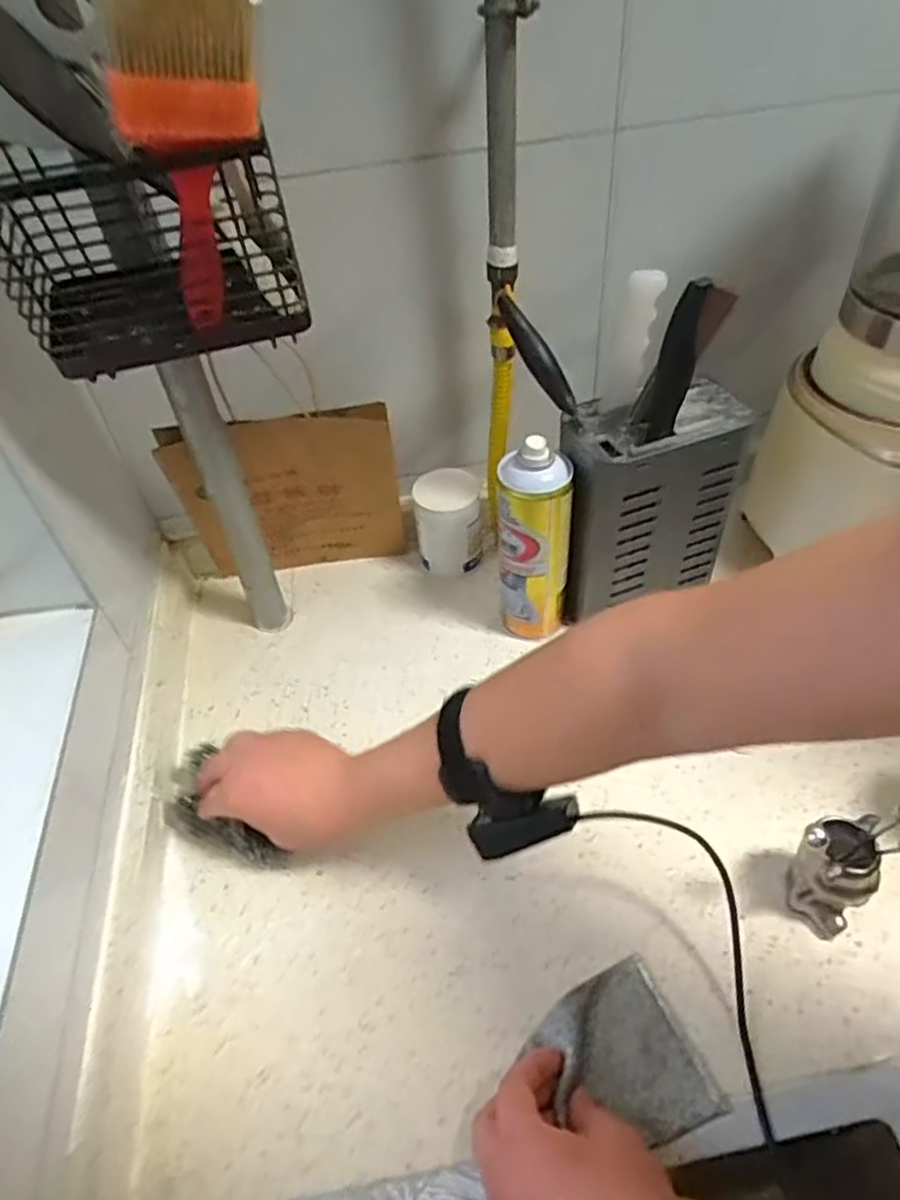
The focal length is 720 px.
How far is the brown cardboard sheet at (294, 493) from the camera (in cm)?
70.3
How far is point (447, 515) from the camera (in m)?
0.729
